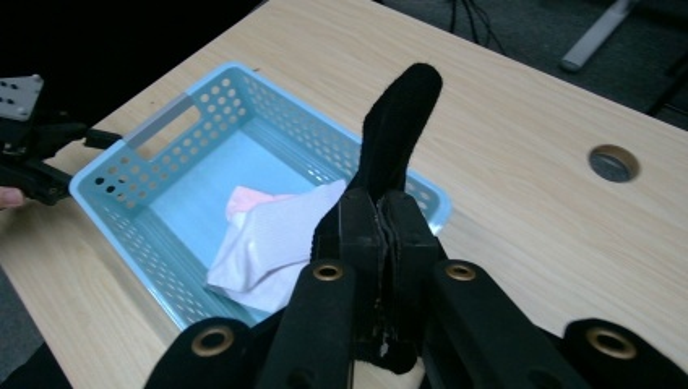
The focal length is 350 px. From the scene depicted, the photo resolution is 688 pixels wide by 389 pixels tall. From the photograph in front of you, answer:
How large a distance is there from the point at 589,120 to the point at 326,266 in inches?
17.54

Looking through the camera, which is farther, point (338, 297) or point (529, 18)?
point (529, 18)

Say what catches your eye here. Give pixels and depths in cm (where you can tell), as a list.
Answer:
- black sock (398, 122)
- basket (138, 166): 36.9 cm

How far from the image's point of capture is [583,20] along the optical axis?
1390mm

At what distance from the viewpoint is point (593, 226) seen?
0.342 meters

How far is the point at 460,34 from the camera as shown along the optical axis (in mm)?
1413

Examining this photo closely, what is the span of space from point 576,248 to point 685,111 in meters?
1.203

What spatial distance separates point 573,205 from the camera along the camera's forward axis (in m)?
0.355

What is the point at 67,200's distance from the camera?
1.392ft

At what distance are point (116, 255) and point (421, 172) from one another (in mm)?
345

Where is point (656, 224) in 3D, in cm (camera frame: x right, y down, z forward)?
(30.1, 2.9, 33.6)

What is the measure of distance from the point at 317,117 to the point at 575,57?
1.285m

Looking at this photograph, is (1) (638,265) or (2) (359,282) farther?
(1) (638,265)

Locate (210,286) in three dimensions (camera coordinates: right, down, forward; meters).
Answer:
(-0.129, 0.089, 0.340)

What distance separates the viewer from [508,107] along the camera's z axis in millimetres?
422

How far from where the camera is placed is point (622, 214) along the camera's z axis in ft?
1.130

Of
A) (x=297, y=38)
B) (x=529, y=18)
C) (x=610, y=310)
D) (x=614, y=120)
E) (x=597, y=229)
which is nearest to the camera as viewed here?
(x=610, y=310)

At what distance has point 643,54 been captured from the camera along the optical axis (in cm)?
126.7
